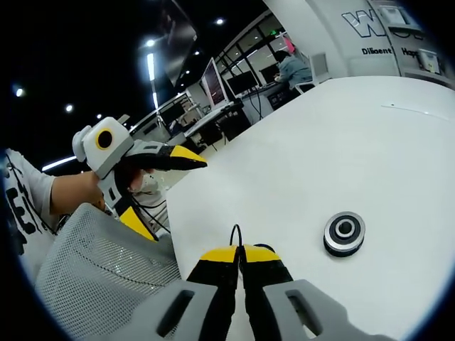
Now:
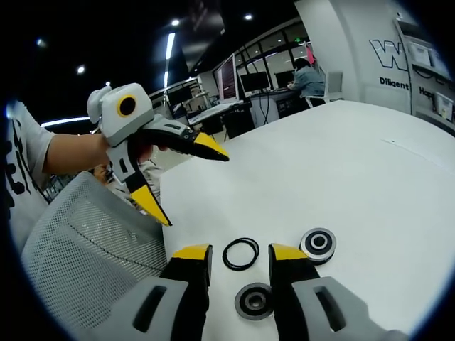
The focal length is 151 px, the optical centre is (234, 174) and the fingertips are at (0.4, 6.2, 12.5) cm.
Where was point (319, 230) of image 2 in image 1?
[343, 215]
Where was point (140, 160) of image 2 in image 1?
[131, 185]
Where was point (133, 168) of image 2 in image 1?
[120, 194]
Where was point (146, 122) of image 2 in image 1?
[127, 150]
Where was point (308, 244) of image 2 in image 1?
[333, 233]
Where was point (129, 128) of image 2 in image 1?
[113, 158]
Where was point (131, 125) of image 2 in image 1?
[113, 155]
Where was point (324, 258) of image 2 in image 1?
[354, 247]
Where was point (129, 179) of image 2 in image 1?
[117, 205]
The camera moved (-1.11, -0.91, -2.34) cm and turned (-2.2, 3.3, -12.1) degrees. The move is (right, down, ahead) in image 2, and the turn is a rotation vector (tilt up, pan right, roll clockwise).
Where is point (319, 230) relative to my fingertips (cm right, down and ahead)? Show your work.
In image 1: (343, 215)
Lens distortion: too large to triangulate
Estimated depth ~ 14.5 cm
Right of the camera ~ 9.8 cm
Down from the camera ~ 6.4 cm
From the fingertips = (right, down, depth) - fingertips = (9.8, 6.4, 14.5) - (0.4, 6.2, 12.5) = (9.4, 0.2, 2.0) cm
Between the fingers? no
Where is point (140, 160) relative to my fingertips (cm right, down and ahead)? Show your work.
In image 1: (131, 185)
Lens distortion: too large to triangulate
Estimated depth ~ 20.3 cm
Right of the camera ~ -14.8 cm
Down from the camera ~ -2.3 cm
From the fingertips = (right, down, depth) - fingertips = (-14.8, -2.3, 20.3) - (0.4, 6.2, 12.5) = (-15.2, -8.5, 7.8) cm
Between the fingers? no
